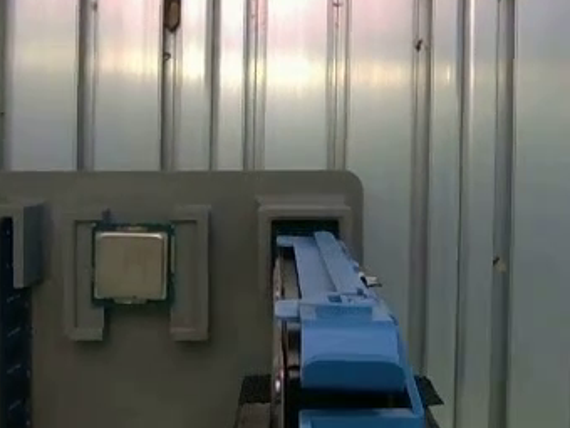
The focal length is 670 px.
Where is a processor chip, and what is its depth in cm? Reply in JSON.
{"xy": [131, 264], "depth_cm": 29.5}
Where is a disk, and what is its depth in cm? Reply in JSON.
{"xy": [341, 408], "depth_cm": 11.5}
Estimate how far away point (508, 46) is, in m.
0.32
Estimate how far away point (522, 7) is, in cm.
31.8
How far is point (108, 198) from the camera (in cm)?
30.7
